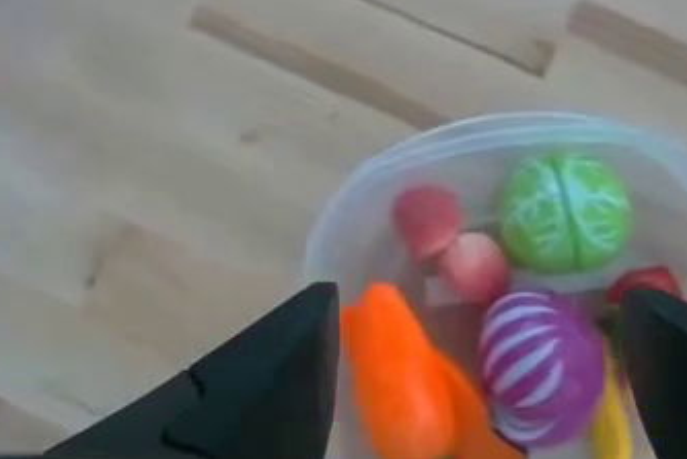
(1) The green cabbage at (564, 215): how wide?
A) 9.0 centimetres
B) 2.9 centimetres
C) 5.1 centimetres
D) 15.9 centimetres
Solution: C
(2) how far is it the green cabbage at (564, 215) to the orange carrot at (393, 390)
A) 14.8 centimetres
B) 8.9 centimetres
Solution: B
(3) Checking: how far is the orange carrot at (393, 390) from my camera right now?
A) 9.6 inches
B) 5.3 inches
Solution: A
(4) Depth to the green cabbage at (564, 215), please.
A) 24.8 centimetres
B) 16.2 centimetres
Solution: A
